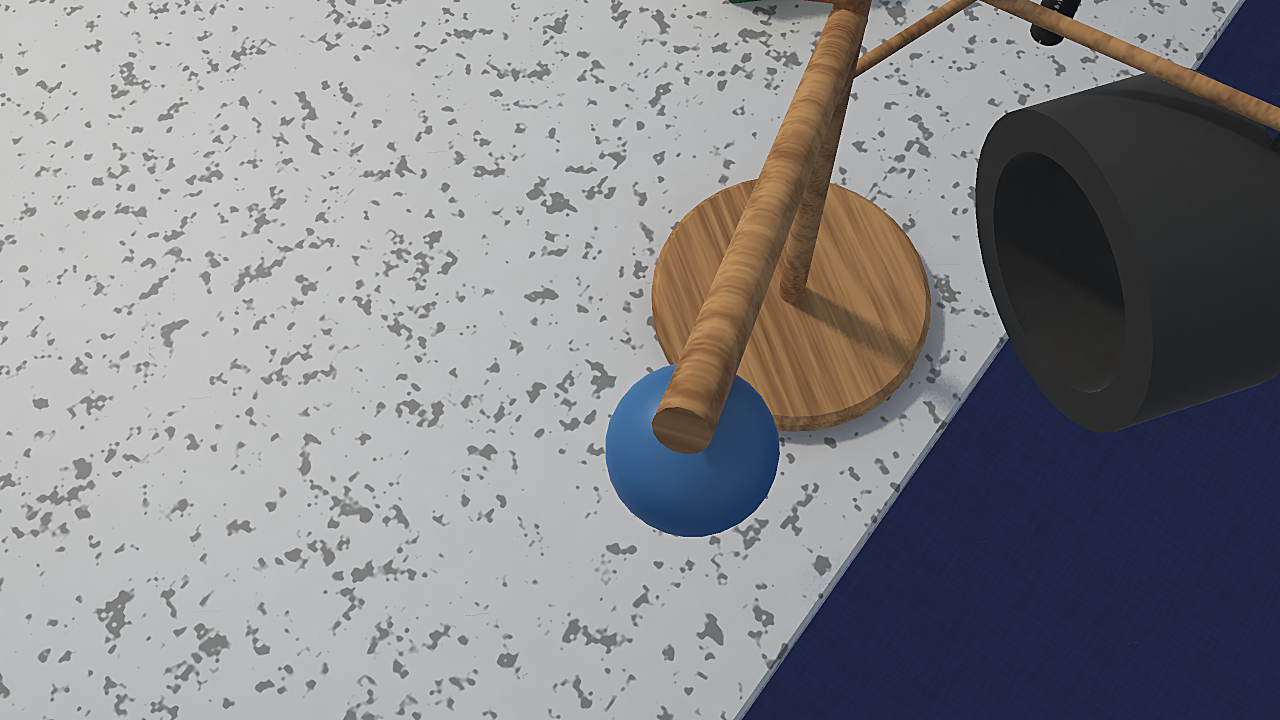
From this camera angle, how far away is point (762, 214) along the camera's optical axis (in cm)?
29.9

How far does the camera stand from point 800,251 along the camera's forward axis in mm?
533

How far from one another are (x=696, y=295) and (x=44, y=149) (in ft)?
1.14

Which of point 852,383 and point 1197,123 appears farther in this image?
point 852,383

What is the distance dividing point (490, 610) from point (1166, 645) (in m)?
0.83

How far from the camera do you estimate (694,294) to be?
1.909 feet

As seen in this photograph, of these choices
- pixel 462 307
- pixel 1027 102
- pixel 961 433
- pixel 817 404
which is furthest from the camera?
pixel 961 433

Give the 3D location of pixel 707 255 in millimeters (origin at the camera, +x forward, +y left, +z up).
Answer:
(590, -32, 50)

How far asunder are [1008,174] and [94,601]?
1.374ft

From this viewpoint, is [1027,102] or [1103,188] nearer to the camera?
[1103,188]

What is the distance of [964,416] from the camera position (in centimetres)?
123.1

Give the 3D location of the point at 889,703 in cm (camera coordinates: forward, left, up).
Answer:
(112.0, -22.6, -31.1)

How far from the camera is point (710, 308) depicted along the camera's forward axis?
0.27 metres

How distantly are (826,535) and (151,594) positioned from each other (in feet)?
0.98

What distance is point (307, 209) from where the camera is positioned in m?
0.62

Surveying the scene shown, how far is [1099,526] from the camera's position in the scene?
118.3cm

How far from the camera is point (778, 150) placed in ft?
1.06

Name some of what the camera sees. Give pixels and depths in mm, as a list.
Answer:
- ball (697, 478): 264 mm
